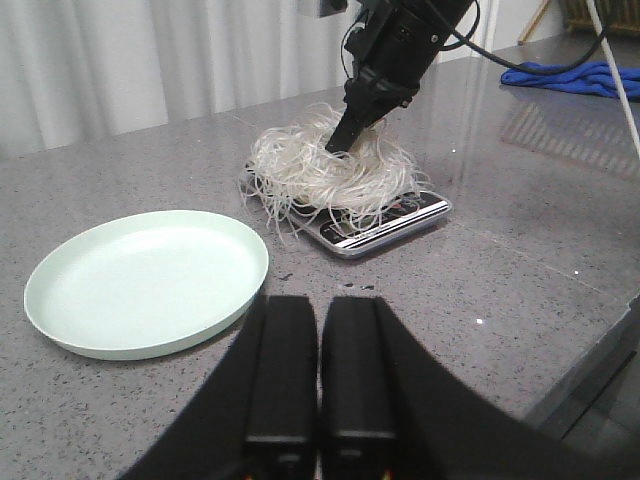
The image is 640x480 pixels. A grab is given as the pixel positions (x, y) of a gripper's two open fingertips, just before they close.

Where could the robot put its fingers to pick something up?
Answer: [[218, 292], [281, 309]]

